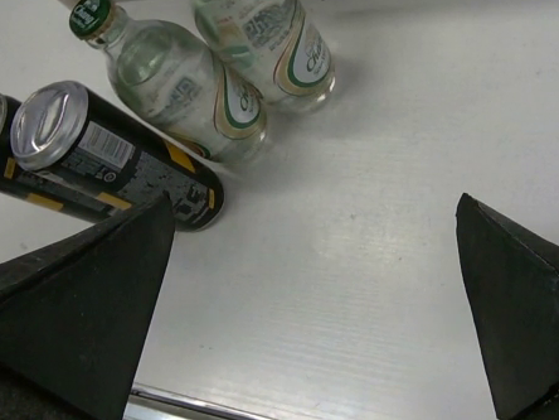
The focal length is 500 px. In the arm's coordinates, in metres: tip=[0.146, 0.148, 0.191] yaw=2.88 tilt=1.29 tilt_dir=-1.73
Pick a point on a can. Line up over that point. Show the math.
Can: at (72, 139)
Where the gripper would land: (424, 288)
Gap right in the picture: about -0.159 m
Gap up in the picture: about 0.066 m
Picture right, in the arm's axes = (cos(yaw), sin(yaw)) = (cos(2.88), sin(2.88)) = (-0.966, 0.259)
Picture up, in the arm's axes = (-sin(yaw), cos(yaw)) = (-0.259, -0.966)
Move = gap right * picture right + gap up * picture up = -0.159 * (-0.966, 0.259) + 0.066 * (-0.259, -0.966) = (0.137, -0.105) m
Goal = tip + move = (0.146, 0.148) + (0.137, -0.105) = (0.283, 0.043) m
Length of the move = sqrt(0.137^2 + (-0.105)^2) = 0.173 m
Lined up already (within 0.02 m)? 0.173 >= 0.02, so no
